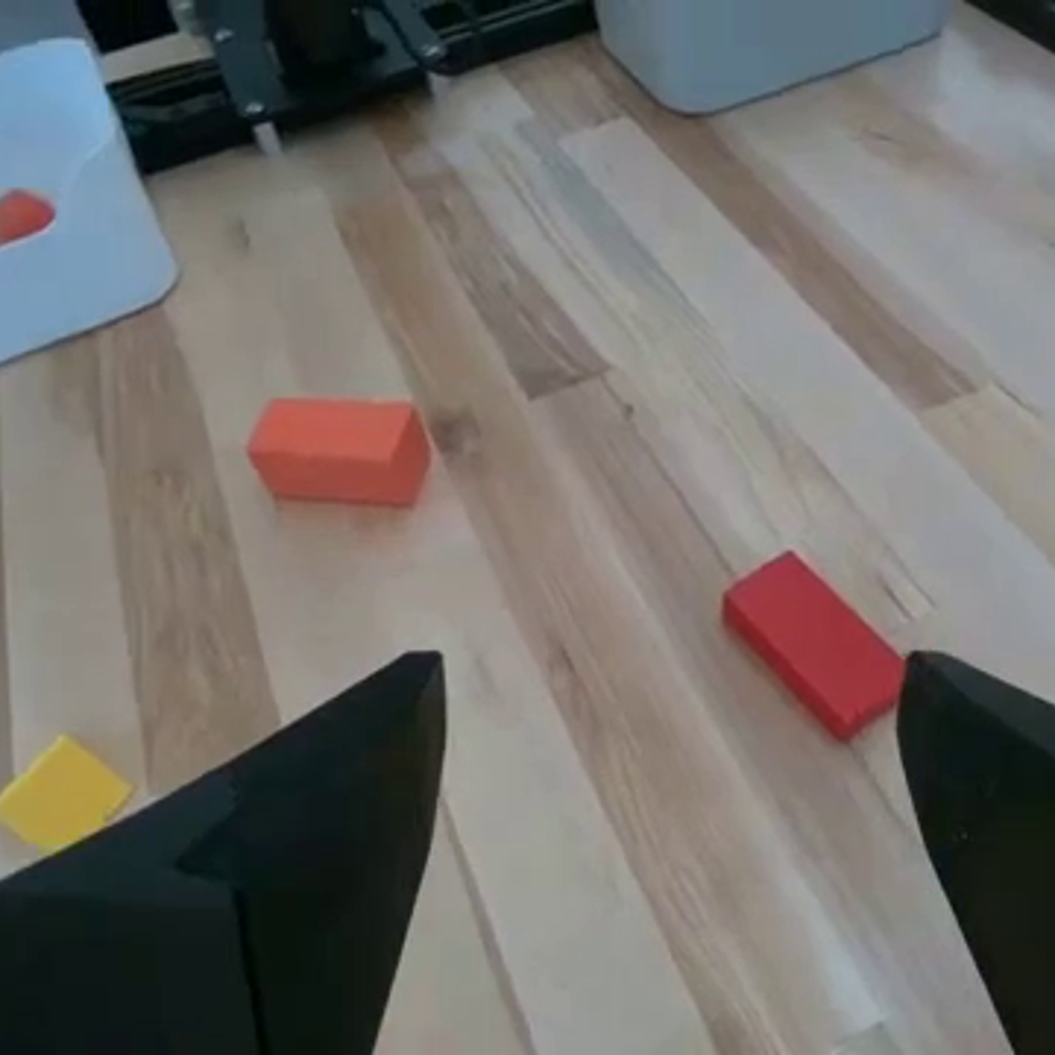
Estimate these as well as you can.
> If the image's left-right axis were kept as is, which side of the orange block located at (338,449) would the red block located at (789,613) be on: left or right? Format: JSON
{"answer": "right"}
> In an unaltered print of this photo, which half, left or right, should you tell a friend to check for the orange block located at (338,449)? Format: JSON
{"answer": "left"}
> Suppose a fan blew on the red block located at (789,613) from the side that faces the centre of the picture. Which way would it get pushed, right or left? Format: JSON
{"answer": "right"}
